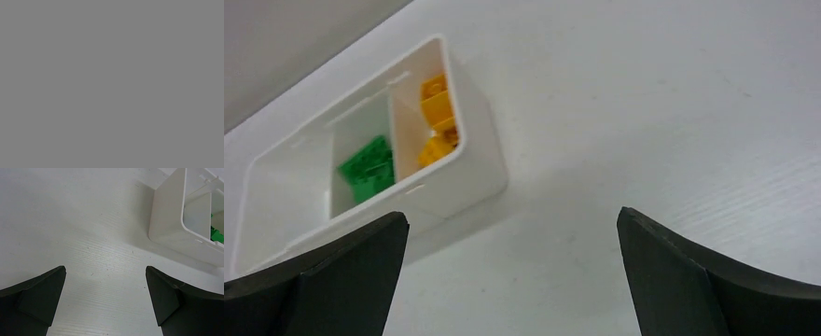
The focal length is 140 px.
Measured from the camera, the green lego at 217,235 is 29 centimeters away.
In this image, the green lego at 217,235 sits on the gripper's right.
